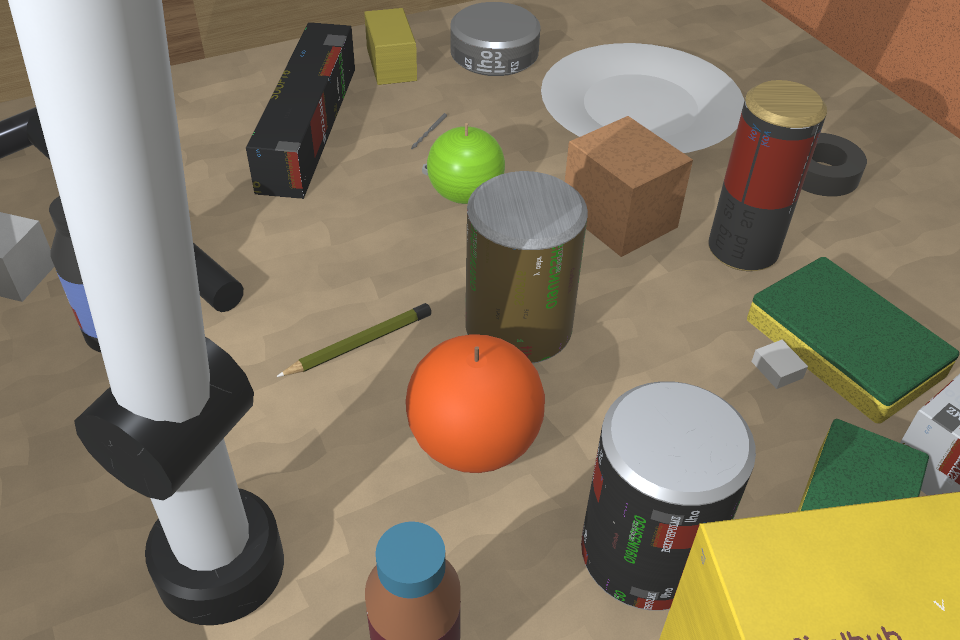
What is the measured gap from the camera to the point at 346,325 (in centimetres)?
64.9

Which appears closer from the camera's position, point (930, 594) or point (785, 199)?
point (930, 594)

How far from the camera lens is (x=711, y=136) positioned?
2.607 feet

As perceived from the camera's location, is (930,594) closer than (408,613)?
Yes

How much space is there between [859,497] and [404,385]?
28.1 centimetres

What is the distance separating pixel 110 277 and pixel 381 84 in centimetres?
57.8

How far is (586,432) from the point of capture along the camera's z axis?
0.588m

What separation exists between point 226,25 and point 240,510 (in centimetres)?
258.6

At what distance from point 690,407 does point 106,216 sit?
287 mm

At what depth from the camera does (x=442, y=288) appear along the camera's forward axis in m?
0.676

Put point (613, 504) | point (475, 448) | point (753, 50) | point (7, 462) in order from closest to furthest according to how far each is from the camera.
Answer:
point (613, 504)
point (475, 448)
point (7, 462)
point (753, 50)

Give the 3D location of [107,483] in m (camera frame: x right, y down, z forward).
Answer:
(-0.220, 0.097, 0.554)

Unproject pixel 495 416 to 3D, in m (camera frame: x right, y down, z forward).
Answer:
(0.009, 0.053, 0.515)

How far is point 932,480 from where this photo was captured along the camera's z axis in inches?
21.70

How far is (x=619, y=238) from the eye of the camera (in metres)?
0.695

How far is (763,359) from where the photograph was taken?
0.620 meters

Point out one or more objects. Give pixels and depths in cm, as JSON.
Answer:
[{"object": "box", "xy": [628, 183], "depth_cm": 66.0}, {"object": "can", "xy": [524, 261], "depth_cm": 55.5}]

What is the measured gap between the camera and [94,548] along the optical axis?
0.524 metres
